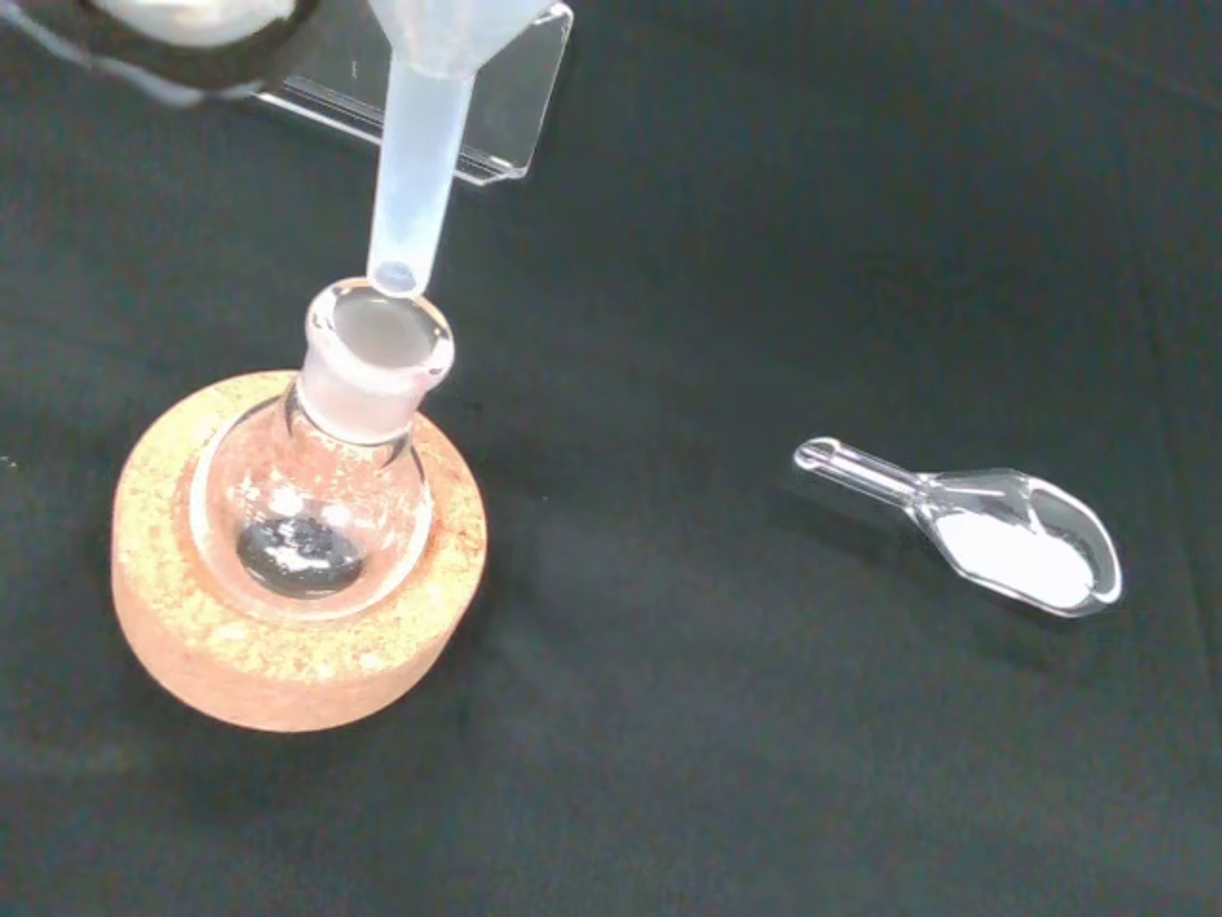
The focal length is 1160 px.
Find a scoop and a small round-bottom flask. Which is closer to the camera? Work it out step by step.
Scoop: at (1012, 533), depth ≈ 36.1 cm
Small round-bottom flask: at (312, 505), depth ≈ 23.9 cm
Depths: 23.9 < 36.1
Closer to the camera: small round-bottom flask
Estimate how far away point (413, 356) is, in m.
0.211
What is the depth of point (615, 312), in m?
0.365
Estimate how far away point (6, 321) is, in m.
0.288
